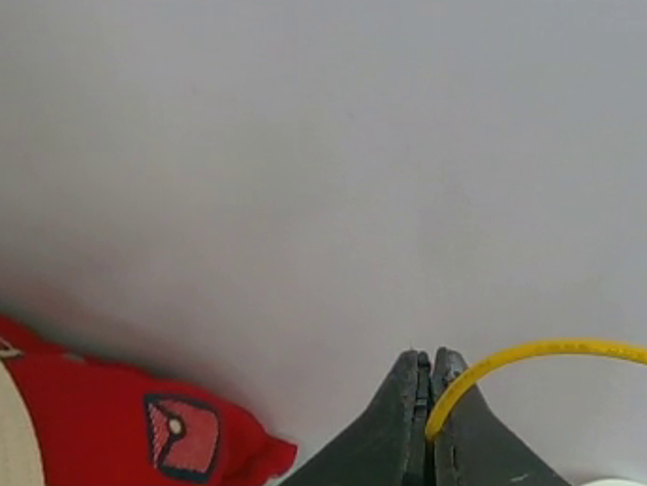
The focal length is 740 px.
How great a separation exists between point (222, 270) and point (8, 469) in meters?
0.112

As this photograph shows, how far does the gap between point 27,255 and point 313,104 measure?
0.172 meters

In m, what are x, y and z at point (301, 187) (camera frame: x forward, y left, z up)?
(0.277, 0.007, 0.020)

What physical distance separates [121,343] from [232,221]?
12.9 cm

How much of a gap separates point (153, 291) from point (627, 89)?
0.228 m

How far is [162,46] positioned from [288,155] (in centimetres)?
5.5

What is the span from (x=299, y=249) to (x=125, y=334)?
0.421 feet

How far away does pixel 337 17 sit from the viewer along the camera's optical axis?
0.219 metres

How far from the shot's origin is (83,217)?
12.56 inches

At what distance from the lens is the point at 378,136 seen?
0.819 feet

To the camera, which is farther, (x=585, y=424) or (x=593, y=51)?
(x=585, y=424)

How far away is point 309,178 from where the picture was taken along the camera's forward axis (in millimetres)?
272

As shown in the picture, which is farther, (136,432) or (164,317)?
(164,317)

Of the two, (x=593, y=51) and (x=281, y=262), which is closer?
(x=593, y=51)

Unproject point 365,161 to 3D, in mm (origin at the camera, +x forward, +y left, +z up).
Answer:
(259, -15, 28)

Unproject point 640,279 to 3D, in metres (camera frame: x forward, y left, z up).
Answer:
(0.275, -0.124, -0.014)

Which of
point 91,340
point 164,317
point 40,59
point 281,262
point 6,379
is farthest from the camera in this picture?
point 91,340

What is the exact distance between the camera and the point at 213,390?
41.4cm

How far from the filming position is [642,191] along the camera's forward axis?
241mm

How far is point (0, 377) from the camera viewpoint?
0.286 metres

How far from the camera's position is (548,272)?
284 millimetres

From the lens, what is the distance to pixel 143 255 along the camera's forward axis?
33.1cm

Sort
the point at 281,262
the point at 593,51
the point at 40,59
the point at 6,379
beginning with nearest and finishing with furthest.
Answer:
the point at 593,51 < the point at 40,59 < the point at 6,379 < the point at 281,262
